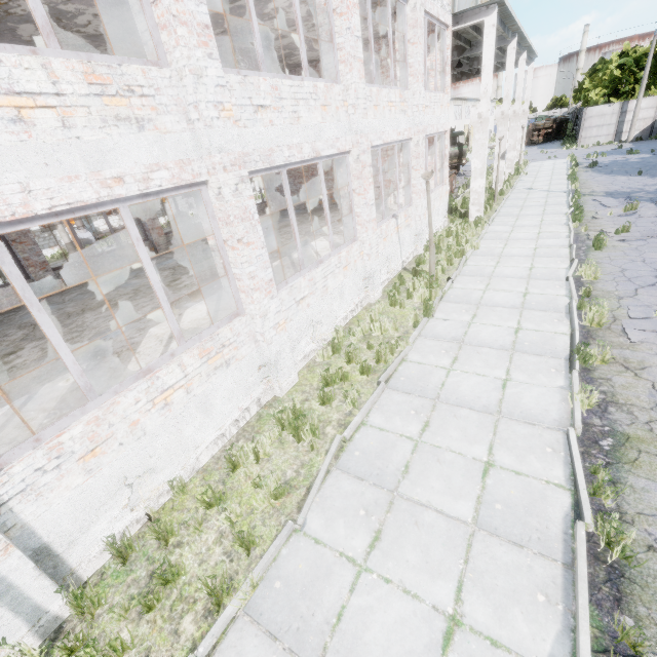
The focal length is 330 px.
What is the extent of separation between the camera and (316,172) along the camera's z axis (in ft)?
61.0

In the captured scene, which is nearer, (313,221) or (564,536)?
(564,536)

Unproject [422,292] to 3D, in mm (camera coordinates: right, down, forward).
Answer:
(2663, -1033, 9312)

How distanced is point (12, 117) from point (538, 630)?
682 centimetres

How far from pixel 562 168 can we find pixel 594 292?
23.9 metres

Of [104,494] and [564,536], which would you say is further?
[104,494]

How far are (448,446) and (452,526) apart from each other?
123 centimetres

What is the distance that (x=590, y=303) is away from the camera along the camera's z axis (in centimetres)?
769

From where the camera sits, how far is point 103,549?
167 inches

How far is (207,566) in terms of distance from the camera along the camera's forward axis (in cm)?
405

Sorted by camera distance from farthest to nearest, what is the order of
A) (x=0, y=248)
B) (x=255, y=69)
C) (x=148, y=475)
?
1. (x=255, y=69)
2. (x=148, y=475)
3. (x=0, y=248)

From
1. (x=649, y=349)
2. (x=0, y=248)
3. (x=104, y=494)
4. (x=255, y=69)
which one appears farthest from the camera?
(x=255, y=69)

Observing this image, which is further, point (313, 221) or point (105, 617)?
point (313, 221)

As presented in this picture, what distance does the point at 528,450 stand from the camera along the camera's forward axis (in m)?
4.77

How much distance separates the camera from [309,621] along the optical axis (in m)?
3.42

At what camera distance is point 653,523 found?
146 inches

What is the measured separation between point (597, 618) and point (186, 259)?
1428cm

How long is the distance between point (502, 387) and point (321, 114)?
6.47 metres

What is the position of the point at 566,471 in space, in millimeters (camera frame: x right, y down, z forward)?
(3182, 1917, 4398)

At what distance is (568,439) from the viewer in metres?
4.76

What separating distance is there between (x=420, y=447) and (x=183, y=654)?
145 inches

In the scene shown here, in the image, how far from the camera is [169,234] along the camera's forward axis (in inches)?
594

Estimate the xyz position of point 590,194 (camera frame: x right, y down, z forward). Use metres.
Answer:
(13.80, -7.05, 17.28)
